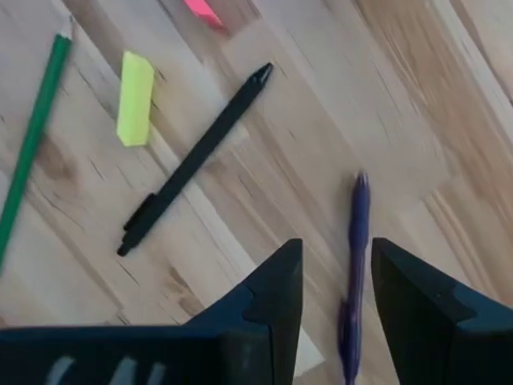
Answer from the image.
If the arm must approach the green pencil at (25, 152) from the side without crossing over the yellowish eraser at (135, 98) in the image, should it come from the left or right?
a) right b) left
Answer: b)
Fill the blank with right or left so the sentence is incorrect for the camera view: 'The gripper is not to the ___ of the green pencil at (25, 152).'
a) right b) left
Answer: a)
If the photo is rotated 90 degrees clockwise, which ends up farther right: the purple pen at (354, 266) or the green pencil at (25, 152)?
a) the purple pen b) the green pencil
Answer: b)
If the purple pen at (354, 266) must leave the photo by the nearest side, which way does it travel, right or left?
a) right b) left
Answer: a)
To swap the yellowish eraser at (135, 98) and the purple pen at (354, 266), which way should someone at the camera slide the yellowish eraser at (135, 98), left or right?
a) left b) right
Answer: b)
